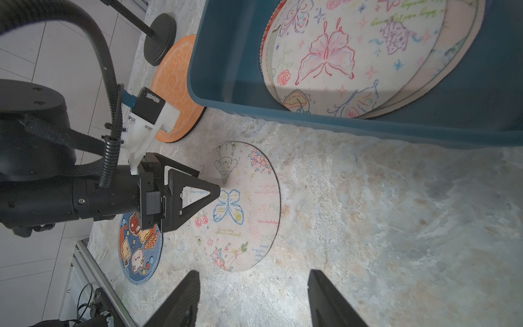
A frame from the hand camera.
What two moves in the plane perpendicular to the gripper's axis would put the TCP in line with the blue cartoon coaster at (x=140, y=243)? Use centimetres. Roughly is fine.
left by 26cm / down by 23cm

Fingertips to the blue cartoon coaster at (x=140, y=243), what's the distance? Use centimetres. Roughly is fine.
~42cm

